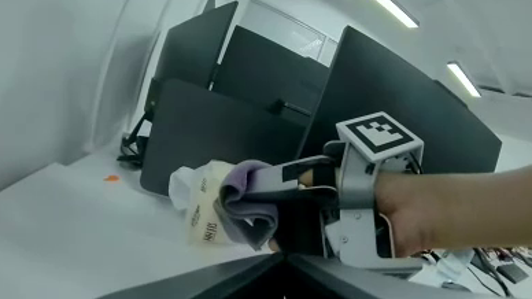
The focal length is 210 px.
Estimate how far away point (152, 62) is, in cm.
83.2
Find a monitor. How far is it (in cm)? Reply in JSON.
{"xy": [370, 80], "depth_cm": 32.1}
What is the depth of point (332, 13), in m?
2.63
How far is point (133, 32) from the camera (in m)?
0.56
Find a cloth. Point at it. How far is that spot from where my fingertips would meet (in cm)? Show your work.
Where the fingertips would meet: at (295, 249), depth: about 11.0 cm
Cloth: at (248, 222), depth: about 19.8 cm
Ahead = object depth - fingertip depth = 19.8 - 11.0 = 8.8 cm
Right of the fingertips: about -4.0 cm
Down from the fingertips: about 1.5 cm
Distance = sqrt(ahead^2 + right^2 + down^2) = sqrt(8.8^2 + (-4.0)^2 + 1.5^2) = 9.8 cm
